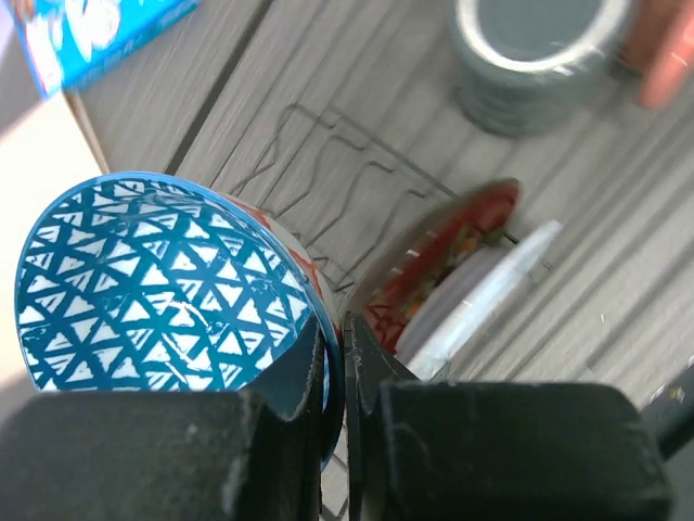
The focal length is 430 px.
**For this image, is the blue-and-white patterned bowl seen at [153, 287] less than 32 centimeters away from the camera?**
yep

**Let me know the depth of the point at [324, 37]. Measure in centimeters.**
35.0 centimeters

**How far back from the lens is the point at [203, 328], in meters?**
0.174 meters

